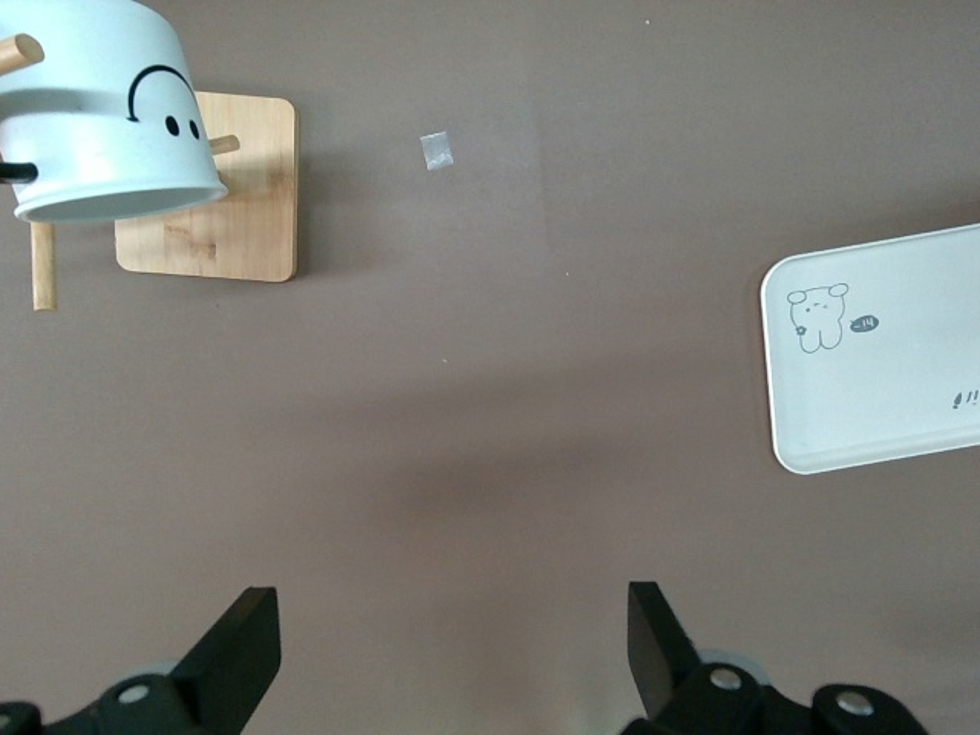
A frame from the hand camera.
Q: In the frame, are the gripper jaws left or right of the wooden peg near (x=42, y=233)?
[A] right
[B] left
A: A
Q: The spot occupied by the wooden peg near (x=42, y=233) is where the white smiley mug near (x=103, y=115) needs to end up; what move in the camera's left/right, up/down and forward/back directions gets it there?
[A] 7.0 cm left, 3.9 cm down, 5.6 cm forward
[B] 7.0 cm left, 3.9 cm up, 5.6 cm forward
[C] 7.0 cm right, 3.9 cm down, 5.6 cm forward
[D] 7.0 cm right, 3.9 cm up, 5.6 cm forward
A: A
